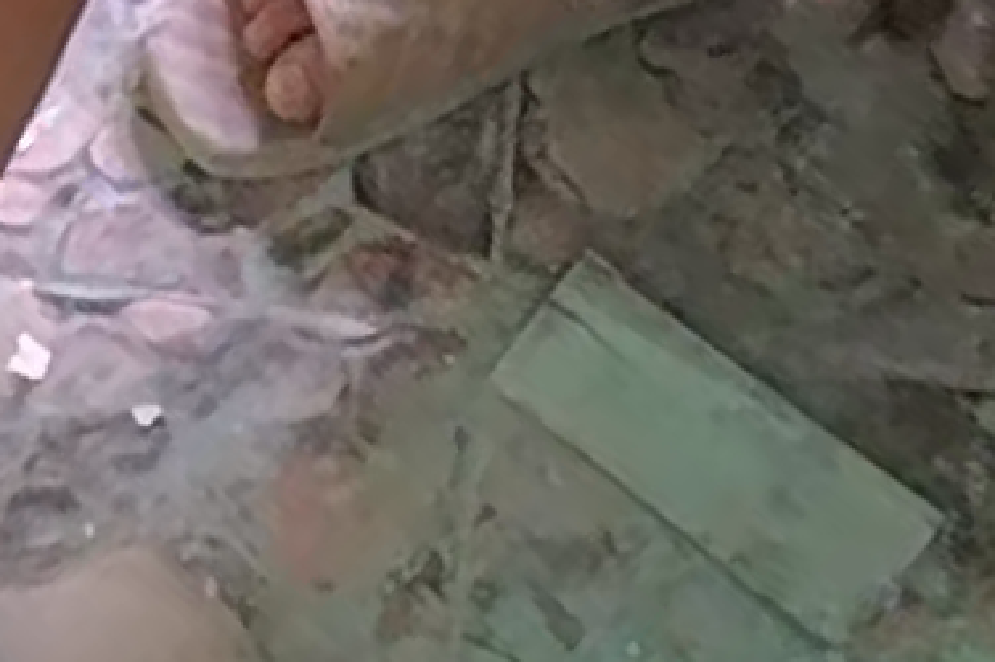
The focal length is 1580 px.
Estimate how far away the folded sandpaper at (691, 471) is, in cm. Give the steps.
Edge pixels: (527, 321), (896, 594)
Actual size ≈ 14.8 cm
Size in pixels = √((896 − 527)² + (594 − 321)²) = 459 px
Depth = focal length × actual size ÷ size in pixels = 1580 × 14.8 ÷ 459 = 50.9 cm
